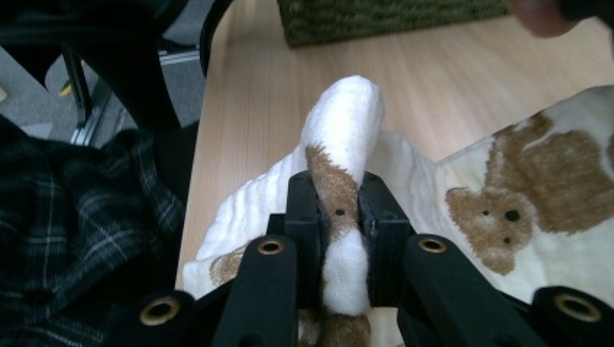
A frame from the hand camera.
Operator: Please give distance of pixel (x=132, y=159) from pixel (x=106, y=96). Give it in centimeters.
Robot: That's roughly 125.4 centimeters.
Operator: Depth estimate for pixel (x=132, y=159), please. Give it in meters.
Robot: Its depth is about 0.316 meters.
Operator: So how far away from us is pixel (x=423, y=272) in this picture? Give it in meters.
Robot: 0.062 meters.
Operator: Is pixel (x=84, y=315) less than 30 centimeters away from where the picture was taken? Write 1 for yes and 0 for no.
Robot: 1
